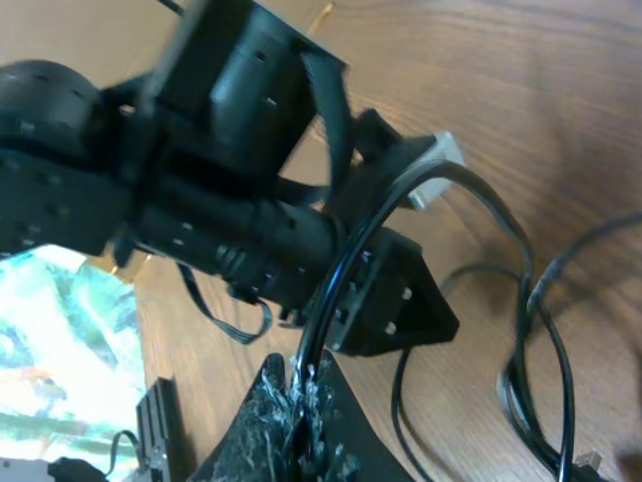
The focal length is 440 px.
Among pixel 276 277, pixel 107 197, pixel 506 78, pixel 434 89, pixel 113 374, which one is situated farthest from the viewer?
pixel 113 374

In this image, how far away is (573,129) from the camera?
0.35 metres

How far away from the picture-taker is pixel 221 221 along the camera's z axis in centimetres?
19.4

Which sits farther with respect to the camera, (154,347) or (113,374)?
(113,374)

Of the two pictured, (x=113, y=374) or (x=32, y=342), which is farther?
(x=113, y=374)

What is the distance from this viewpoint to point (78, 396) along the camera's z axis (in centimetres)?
99.6

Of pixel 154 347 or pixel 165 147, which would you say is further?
pixel 154 347

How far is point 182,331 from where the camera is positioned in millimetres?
638

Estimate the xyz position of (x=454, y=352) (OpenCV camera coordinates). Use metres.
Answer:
(0.099, 0.084, 0.333)

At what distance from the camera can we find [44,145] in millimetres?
146

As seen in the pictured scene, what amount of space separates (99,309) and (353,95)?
71.0 cm

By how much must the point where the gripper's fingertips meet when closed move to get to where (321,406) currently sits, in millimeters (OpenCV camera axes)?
(7, -7, -24)

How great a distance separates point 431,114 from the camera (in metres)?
0.47

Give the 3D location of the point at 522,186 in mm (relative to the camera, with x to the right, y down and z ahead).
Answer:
(160, -43, 357)

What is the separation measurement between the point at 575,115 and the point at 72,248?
1.203 ft

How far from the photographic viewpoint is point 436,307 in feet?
0.87

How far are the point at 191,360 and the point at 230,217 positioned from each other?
0.45 m

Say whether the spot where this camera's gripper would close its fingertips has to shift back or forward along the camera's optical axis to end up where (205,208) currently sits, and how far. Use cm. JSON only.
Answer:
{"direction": "forward", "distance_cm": 9.6}

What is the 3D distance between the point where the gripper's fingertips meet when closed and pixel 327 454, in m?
0.04

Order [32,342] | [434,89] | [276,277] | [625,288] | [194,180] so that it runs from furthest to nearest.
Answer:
[32,342] → [434,89] → [625,288] → [276,277] → [194,180]

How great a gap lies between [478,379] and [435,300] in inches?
3.53

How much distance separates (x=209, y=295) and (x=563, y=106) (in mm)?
487

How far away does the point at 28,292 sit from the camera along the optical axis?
0.84 meters

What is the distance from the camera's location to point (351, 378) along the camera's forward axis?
15.21 inches

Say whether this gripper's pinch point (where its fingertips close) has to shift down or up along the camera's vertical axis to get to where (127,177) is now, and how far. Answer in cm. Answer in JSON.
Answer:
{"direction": "up", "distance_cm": 6.0}

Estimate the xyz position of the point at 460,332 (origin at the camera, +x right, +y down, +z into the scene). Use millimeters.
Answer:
(105, 69, 336)

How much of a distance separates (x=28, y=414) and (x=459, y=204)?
108.4 cm
